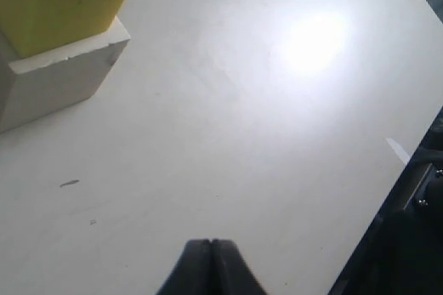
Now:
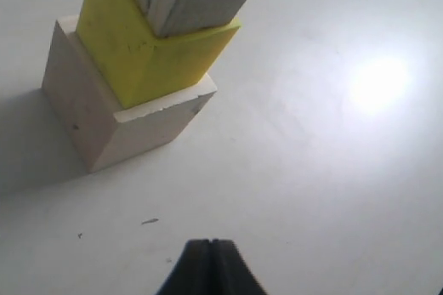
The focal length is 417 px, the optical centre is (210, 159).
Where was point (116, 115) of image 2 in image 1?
[13, 65]
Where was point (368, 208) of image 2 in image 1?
[296, 159]
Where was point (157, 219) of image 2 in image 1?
[77, 180]
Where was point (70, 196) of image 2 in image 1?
out of view
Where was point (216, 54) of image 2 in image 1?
out of view
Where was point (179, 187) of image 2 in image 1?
[101, 146]
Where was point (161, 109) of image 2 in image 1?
[66, 58]
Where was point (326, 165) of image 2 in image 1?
[254, 118]
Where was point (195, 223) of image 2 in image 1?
[119, 182]
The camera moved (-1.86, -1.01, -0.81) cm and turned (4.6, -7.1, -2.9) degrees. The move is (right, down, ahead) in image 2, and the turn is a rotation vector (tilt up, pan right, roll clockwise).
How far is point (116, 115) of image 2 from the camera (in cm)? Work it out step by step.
Same point in image 1: (13, 65)
Lens distortion: small
Corrected for the turn = (13, 65) rotated by (-4.6, 7.1, 2.9) degrees = (79, 95)
Disparity in x = 79 - 116 = -37 px
Pixels from centre = 79 - 210 = -131 px
Depth = (focal length * move right - pixels from centre * move ahead) / disparity = (417 * (-1.86) - (-131) * (-0.81)) / (-37) = (-775.62 - 106.11) / (-37) = -881.73 / (-37) = 23.8 cm
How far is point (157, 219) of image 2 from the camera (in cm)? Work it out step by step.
Same point in image 1: (77, 180)
Lens distortion: small
Corrected for the turn = (77, 180) rotated by (-4.6, 7.1, 2.9) degrees = (130, 207)
Disparity in x = 130 - 157 = -27 px
Pixels from centre = 130 - 210 = -80 px
Depth = (focal length * move right - pixels from centre * move ahead) / disparity = (417 * (-1.86) - (-80) * (-0.81)) / (-27) = (-775.62 - 64.8) / (-27) = -840.42 / (-27) = 31.1 cm
